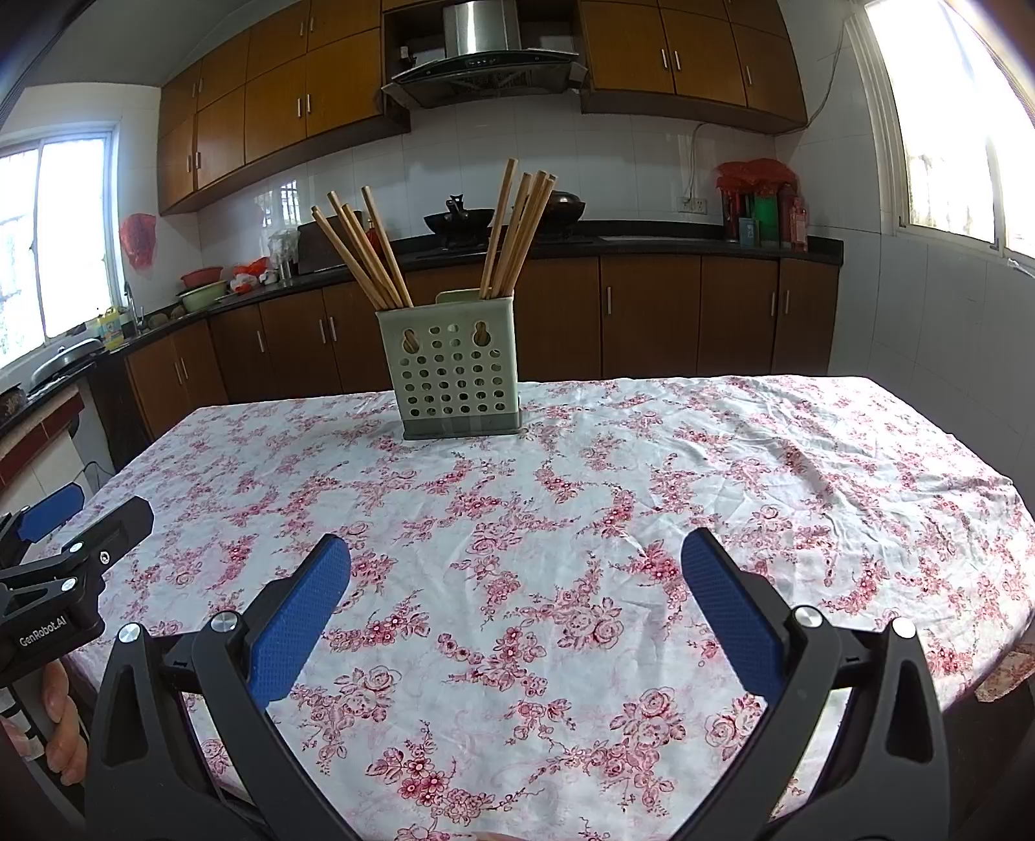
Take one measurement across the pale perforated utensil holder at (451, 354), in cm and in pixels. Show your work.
True size ≈ 12.8 cm
Edge pixels: (389, 369), (516, 359)
Apparent size = sqrt((516 - 389)^2 + (369 - 359)^2) = 127 px
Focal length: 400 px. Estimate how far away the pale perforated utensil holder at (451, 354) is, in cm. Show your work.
Depth = focal length * true size / apparent size = 400 * 12.8 / 127 = 40.3 cm
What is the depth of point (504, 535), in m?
0.281
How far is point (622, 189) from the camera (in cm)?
173.7
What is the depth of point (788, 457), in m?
0.321
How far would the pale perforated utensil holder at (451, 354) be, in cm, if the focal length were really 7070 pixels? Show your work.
Depth = focal length * true size / apparent size = 7070 * 12.8 / 127 = 712.6 cm
